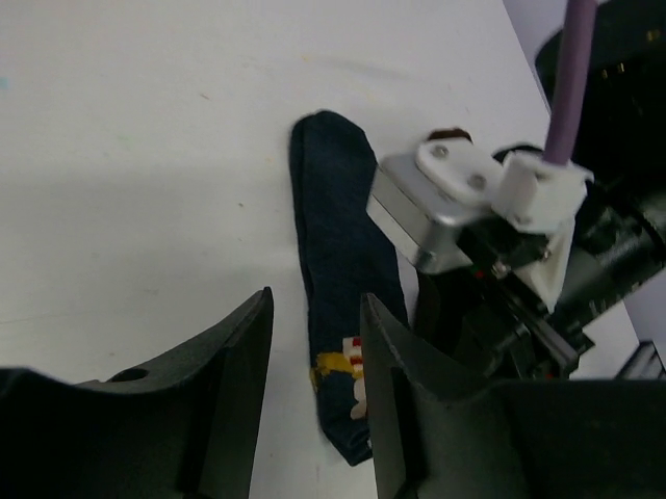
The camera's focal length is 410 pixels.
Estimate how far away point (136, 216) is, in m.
0.212
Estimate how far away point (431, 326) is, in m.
0.205
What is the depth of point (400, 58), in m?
0.421
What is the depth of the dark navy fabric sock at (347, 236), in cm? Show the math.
Physical size ≈ 24.1 cm
Edge pixels: (334, 113), (370, 455)
Size in pixels = √((370 - 334)² + (455 - 113)²) = 344 px
Depth = focal length × physical size / size in pixels = 410 × 24.1 / 344 = 28.7 cm
